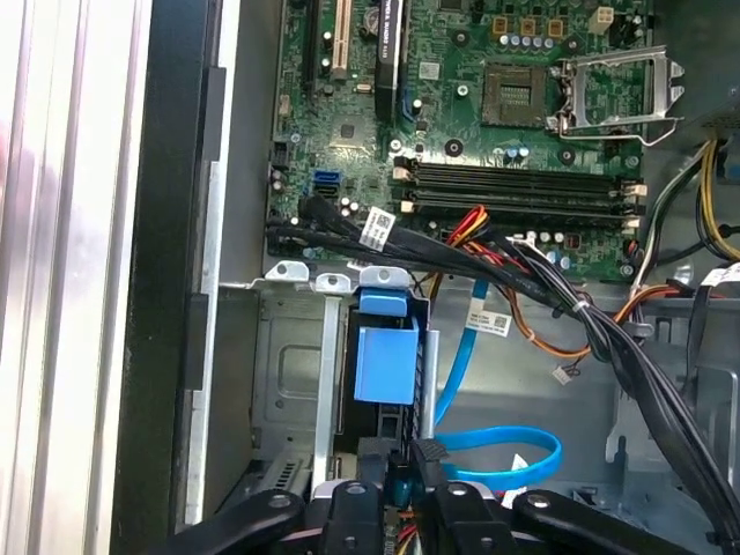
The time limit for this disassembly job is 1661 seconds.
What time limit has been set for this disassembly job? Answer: 1661 seconds
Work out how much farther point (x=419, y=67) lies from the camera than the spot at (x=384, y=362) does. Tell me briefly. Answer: Around 146 millimeters deeper.
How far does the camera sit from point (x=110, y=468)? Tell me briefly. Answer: Roughly 323 millimeters from the viewpoint.
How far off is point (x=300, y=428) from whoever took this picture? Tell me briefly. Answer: Looks like 314 millimeters.
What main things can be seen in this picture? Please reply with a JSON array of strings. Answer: ["open computer case", "green circuit board", "black cable bundle", "blue cable", "blue plastic part", "memory slots", "black gripper", "ridged silver surface"]
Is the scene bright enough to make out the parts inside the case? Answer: Yes, it's well lit
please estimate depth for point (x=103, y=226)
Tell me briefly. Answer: Maybe 325 millimeters.
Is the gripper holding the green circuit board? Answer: No, it isn't
